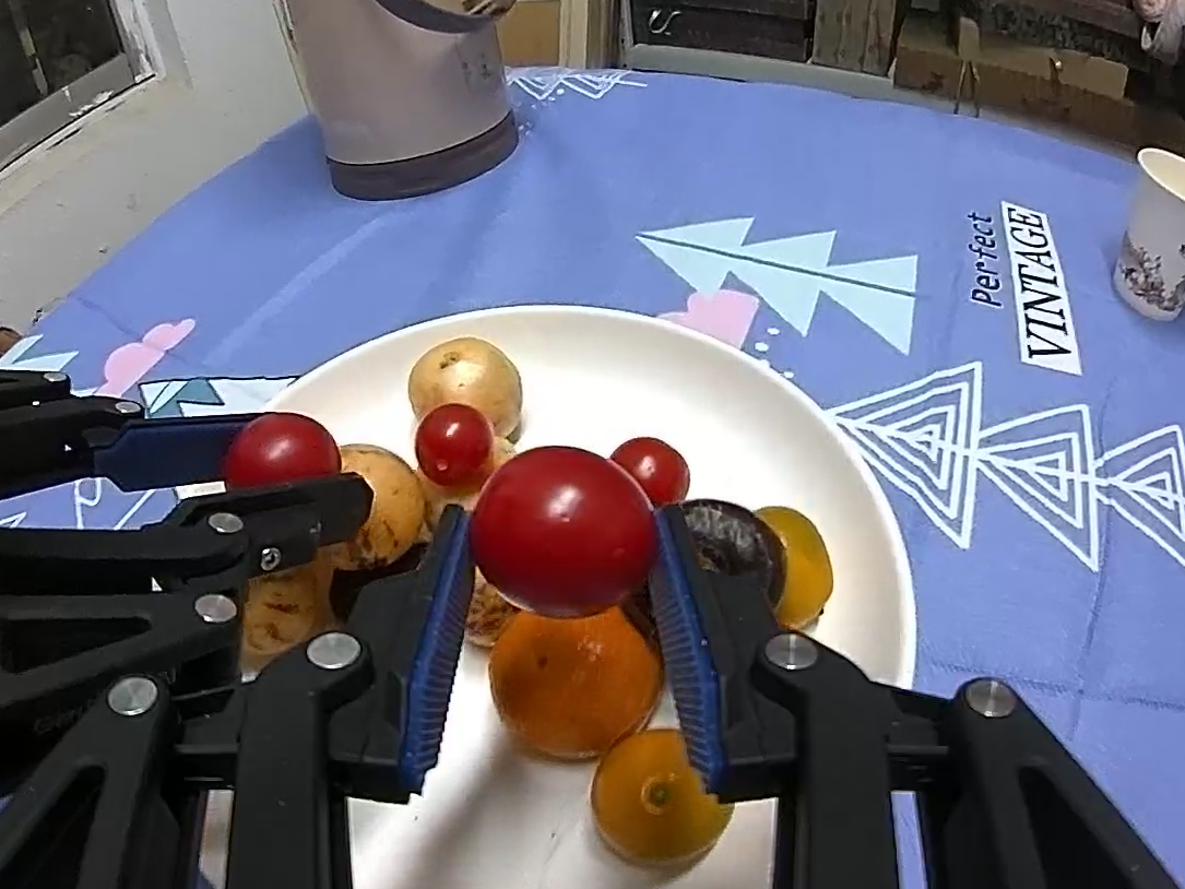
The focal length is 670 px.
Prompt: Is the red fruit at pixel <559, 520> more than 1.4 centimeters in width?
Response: Yes.

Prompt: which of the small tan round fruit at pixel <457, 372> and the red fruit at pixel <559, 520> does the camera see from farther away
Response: That's the small tan round fruit.

